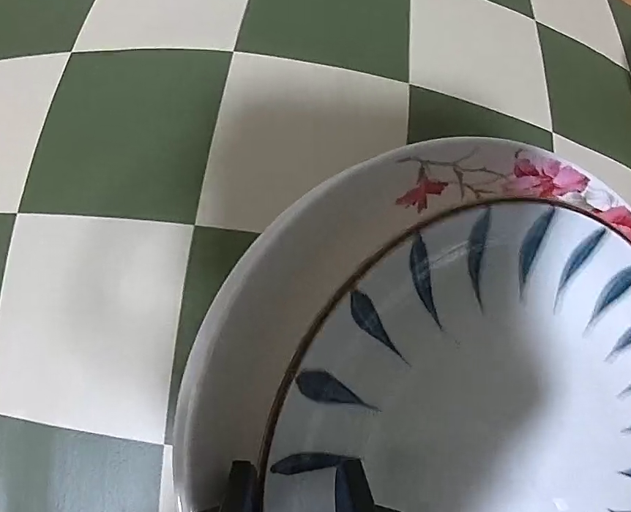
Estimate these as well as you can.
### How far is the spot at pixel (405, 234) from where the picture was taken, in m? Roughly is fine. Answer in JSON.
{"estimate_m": 0.13}

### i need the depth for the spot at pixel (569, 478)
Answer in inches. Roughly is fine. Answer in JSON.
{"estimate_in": 6}

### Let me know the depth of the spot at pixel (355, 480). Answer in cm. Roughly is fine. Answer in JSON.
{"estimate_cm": 9}

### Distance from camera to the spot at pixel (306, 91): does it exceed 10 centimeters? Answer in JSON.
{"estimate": true}

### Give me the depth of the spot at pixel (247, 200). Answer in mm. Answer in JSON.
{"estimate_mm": 167}

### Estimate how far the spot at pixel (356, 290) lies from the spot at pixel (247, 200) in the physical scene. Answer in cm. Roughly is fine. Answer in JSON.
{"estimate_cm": 6}

